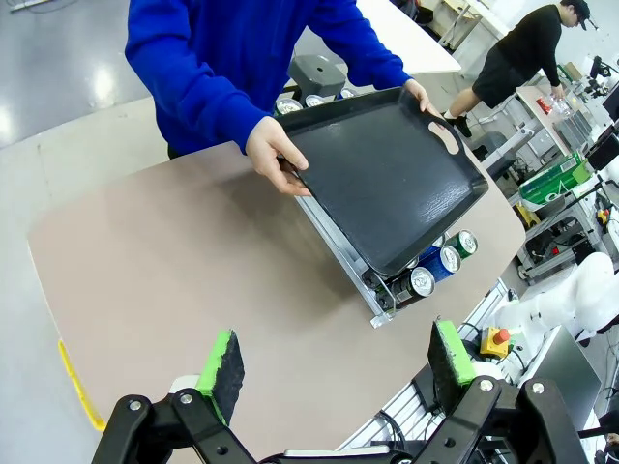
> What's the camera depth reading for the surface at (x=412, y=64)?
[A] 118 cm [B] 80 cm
[A]
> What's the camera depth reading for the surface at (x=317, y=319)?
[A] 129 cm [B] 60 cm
[B]
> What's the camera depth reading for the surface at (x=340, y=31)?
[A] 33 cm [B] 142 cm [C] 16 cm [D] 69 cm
[D]
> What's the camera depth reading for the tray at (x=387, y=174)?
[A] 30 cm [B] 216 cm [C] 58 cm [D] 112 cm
[C]
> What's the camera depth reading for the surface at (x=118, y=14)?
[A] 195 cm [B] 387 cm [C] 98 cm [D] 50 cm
[A]
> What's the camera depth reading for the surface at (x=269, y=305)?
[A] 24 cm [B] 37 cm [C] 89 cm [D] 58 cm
[D]
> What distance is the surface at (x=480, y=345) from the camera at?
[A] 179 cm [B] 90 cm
[B]
